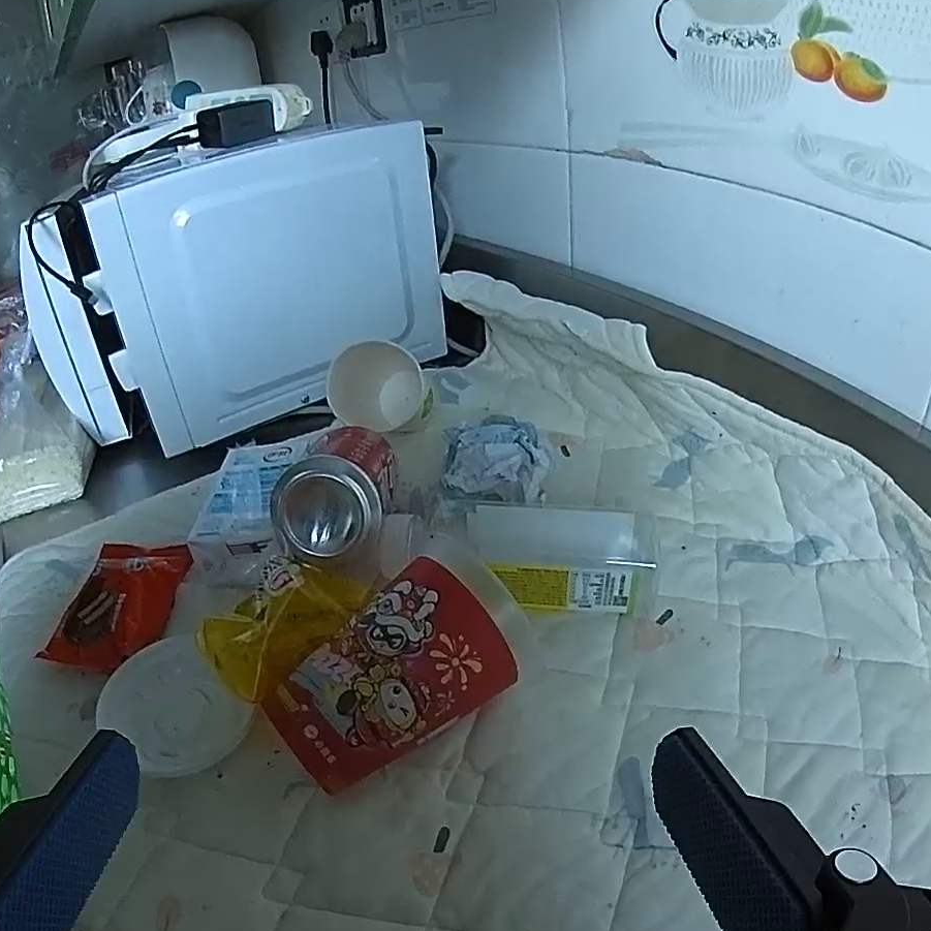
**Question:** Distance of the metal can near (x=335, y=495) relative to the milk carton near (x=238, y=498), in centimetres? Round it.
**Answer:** 10 cm.

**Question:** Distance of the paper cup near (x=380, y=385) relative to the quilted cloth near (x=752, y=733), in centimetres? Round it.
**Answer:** 34 cm.

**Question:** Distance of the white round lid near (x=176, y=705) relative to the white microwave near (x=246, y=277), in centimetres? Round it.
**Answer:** 34 cm.

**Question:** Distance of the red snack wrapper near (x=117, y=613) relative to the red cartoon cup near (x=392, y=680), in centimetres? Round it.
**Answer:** 19 cm.

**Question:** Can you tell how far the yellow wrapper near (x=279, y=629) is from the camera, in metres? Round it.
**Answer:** 0.29 m.

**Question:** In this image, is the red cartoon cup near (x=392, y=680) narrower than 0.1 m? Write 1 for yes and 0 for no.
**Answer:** 1

